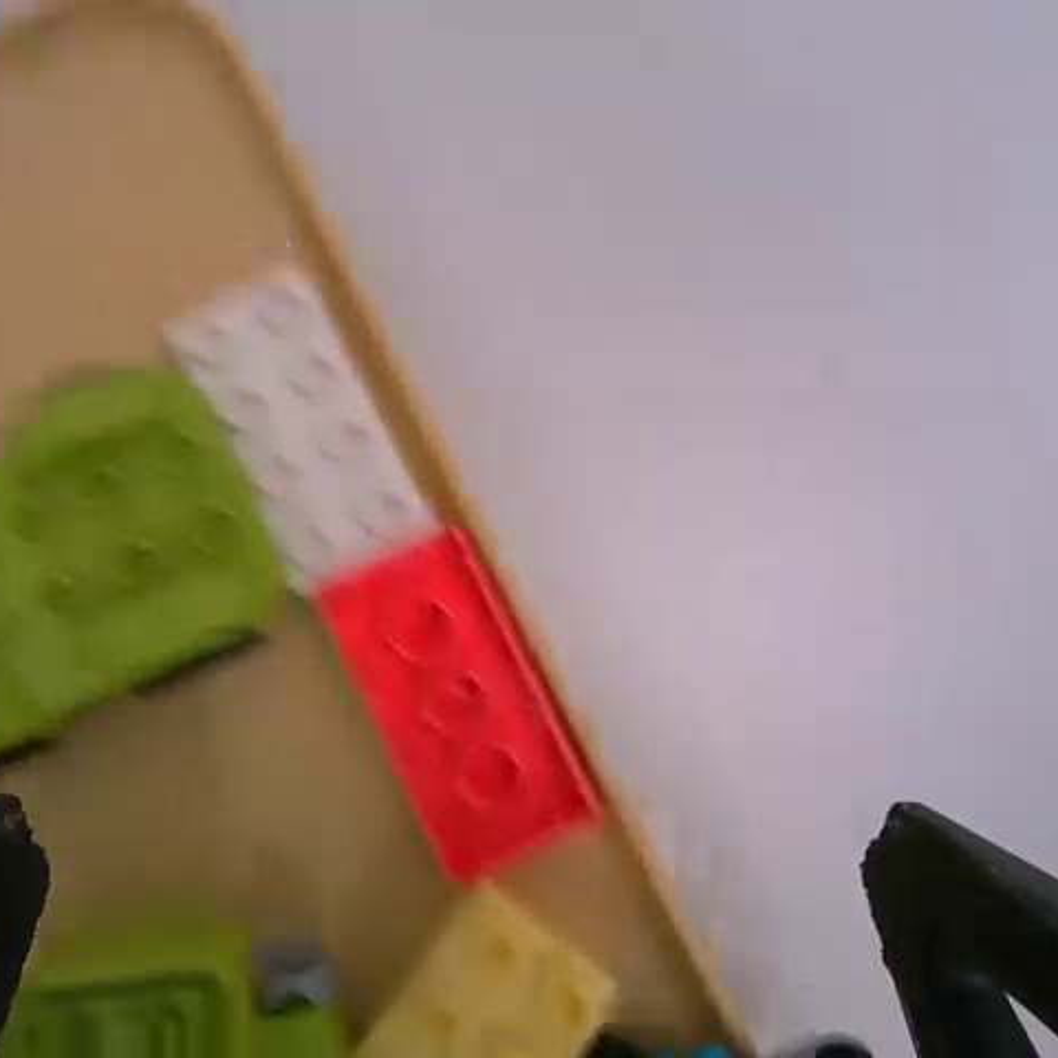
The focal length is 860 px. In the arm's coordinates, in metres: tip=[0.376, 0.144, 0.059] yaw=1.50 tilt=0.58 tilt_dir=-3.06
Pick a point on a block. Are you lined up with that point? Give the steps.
Block: pixel (483, 754)
Where the gripper would land: (487, 754)
Gap right in the image: about -0.001 m
Gap up in the image: about -0.001 m
Image right, in the arm's axes = (cos(yaw), sin(yaw)) = (cos(1.50), sin(1.50)) = (0.071, 0.997)
Image up, in the arm's axes = (-sin(yaw), cos(yaw)) = (-0.997, 0.071)
Move = gap right * image right + gap up * image up = -0.001 * (0.071, 0.997) + (-0.001) * (-0.997, 0.071) = (0.001, -0.001) m
Goal = tip + move = (0.376, 0.144) + (0.001, -0.001) = (0.377, 0.143) m
Length of the move = sqrt(0.001^2 + (-0.001)^2) = 0.001 m
Lined up (within 0.02 m)? 0.001 < 0.02, so yes
